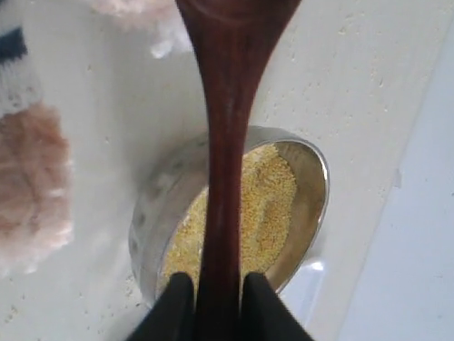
gripper-frame in-plane TCP move to the wooden spoon at pixel (236, 24) ... Right by 0 in / up by 3 in
fingertip plane to the metal bowl at pixel (178, 180) ... 4 in
